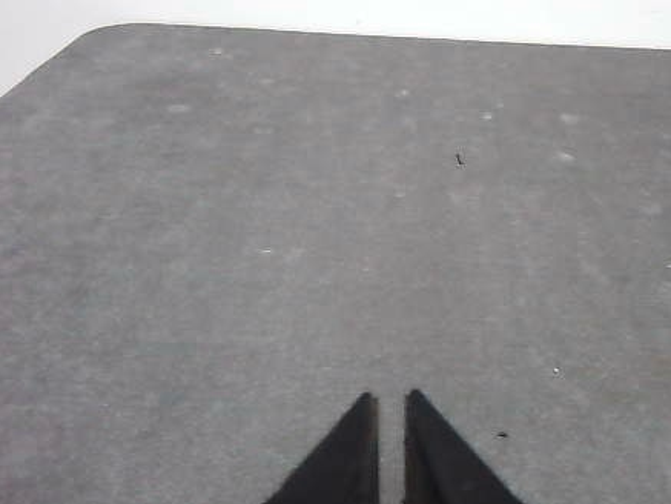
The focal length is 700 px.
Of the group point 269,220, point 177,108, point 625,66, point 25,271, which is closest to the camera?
point 25,271

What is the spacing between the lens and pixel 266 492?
0.833 feet

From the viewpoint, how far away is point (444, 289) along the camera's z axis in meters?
0.353

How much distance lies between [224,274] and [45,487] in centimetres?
13.7

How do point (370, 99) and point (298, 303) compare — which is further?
point (370, 99)

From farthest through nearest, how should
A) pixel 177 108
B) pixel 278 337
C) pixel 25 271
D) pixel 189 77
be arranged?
pixel 189 77
pixel 177 108
pixel 25 271
pixel 278 337

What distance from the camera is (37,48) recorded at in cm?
73.6

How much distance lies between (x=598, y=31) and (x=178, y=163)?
18.44 inches

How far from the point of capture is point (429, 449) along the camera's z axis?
0.323ft

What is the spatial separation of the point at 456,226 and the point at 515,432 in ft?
0.515

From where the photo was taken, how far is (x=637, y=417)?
0.917 ft

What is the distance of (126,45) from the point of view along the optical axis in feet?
2.222

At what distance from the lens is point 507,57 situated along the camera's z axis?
0.663 meters

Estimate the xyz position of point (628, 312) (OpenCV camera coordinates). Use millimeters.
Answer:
(145, 30, 337)

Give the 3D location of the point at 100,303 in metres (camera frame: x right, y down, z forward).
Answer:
(-0.112, 0.025, 0.346)

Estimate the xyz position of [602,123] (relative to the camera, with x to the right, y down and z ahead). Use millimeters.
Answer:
(209, -101, 533)

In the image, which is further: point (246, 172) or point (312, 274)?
point (246, 172)

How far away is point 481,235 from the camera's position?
1.301ft

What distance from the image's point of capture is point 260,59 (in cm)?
64.7

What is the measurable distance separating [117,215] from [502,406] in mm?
248

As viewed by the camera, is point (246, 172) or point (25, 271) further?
point (246, 172)

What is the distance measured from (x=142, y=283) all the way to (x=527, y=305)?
193mm

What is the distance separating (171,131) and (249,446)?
302 millimetres
